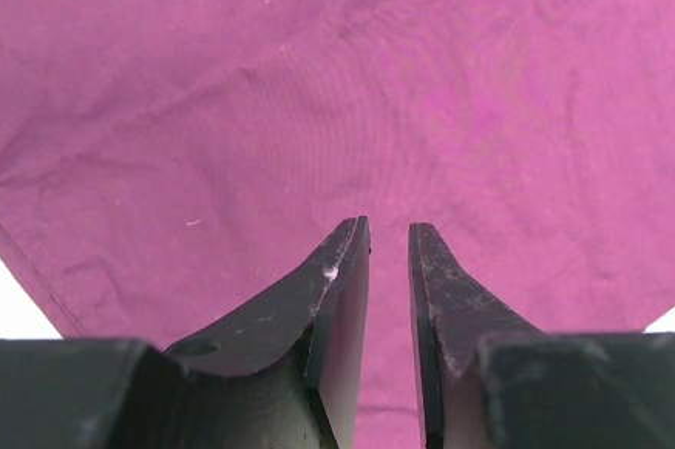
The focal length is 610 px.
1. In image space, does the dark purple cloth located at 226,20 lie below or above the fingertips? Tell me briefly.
In the 2D image, the dark purple cloth located at 226,20 is above the fingertips.
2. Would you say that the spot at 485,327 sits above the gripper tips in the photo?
No.
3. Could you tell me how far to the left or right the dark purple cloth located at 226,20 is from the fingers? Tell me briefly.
Approximately 8.1 cm to the left.
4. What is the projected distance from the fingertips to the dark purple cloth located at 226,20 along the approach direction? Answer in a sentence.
It's 15.3 cm.
